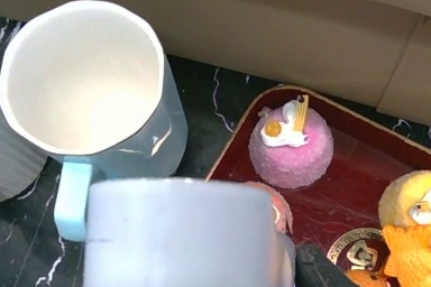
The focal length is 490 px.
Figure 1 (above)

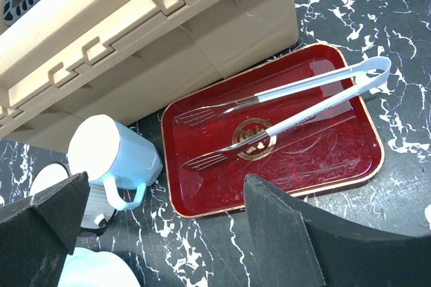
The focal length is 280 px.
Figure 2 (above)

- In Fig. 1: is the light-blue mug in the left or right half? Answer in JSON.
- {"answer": "left"}
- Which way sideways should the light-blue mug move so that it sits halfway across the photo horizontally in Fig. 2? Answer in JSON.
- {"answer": "right"}
